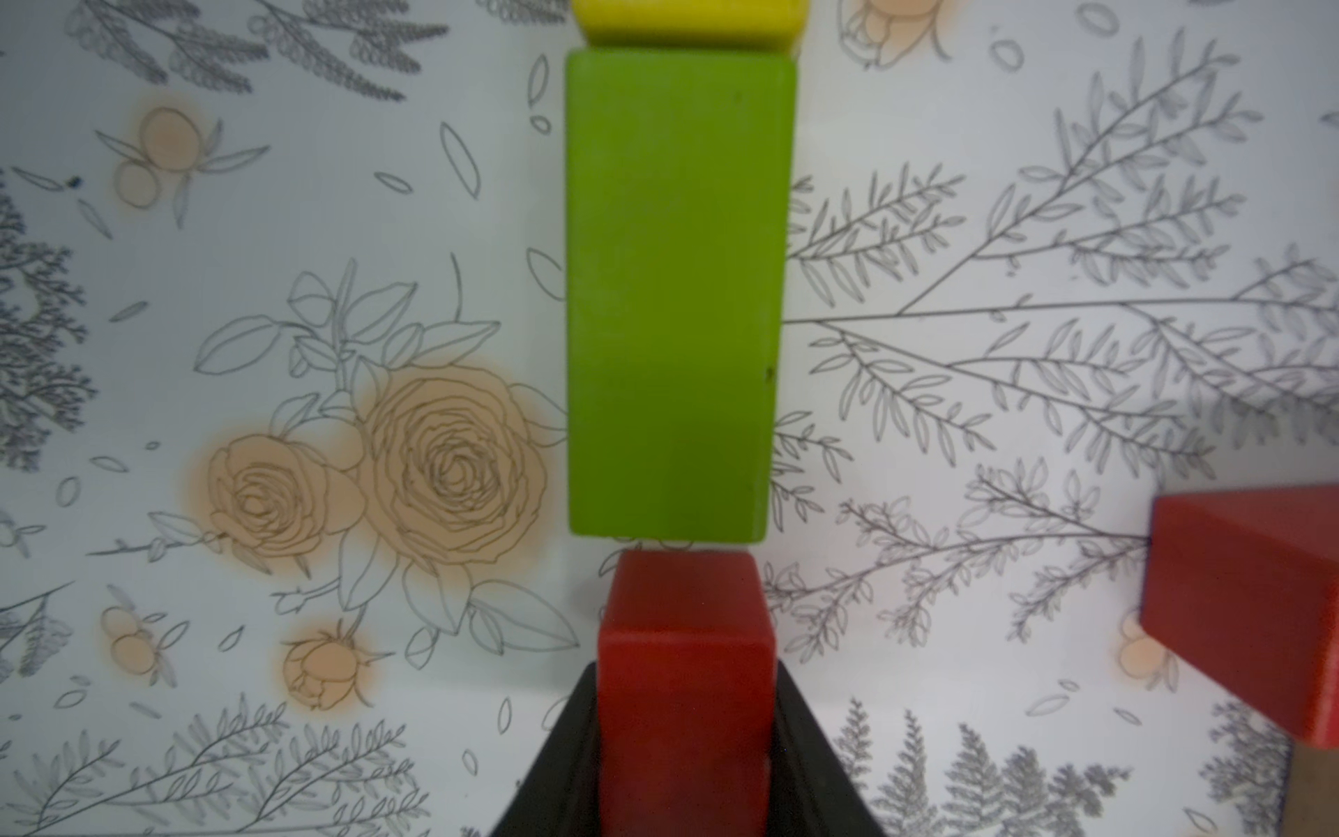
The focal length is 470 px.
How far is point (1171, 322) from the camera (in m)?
0.089
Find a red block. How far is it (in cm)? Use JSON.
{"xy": [686, 630], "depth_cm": 7.6}
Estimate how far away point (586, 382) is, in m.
0.066
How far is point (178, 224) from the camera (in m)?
0.092
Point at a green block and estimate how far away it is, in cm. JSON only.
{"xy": [674, 289], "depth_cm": 6.3}
